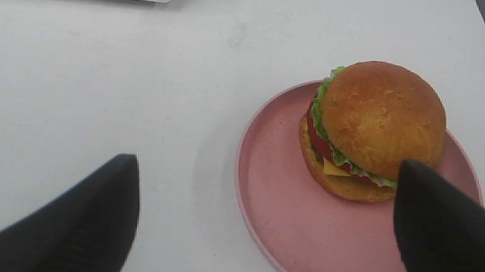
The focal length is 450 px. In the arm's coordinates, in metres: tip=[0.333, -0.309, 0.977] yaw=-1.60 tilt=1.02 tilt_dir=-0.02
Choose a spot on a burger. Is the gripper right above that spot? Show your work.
Burger: pixel (376, 129)
Spot straight below the gripper: below the picture
Error right in the picture ≈ 0.079 m
Error up in the picture ≈ 0.117 m
Picture right, in the arm's axes = (cos(yaw), sin(yaw)) = (cos(-1.60), sin(-1.60)) = (-0.029, -1.000)
Picture up, in the arm's axes = (-sin(yaw), cos(yaw)) = (1.000, -0.029)
Move = error right × picture right + error up × picture up = 0.079 × (-0.029, -1.000) + 0.117 × (1.000, -0.029) = (0.115, -0.082) m
New position = tip + move = (0.333, -0.309) + (0.115, -0.082) = (0.448, -0.391) m
Length of the move = √(0.115² + (-0.082)²) = 0.141 m
Lined up (within 0.02 m)? 0.141 ≥ 0.02, so no
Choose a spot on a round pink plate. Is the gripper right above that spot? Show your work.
Round pink plate: pixel (282, 233)
Spot straight below the gripper: below the picture
Error right in the picture ≈ 0.012 m
Error up in the picture ≈ 0.066 m
Picture right, in the arm's axes = (cos(yaw), sin(yaw)) = (cos(-1.60), sin(-1.60)) = (-0.029, -1.000)
Picture up, in the arm's axes = (-sin(yaw), cos(yaw)) = (1.000, -0.029)
Move = error right × picture right + error up × picture up = 0.012 × (-0.029, -1.000) + 0.066 × (1.000, -0.029) = (0.066, -0.014) m
New position = tip + move = (0.333, -0.309) + (0.066, -0.014) = (0.399, -0.323) m
Length of the move = √(0.066² + (-0.014)²) = 0.067 m
Lined up (within 0.02 m)? 0.067 ≥ 0.02, so no
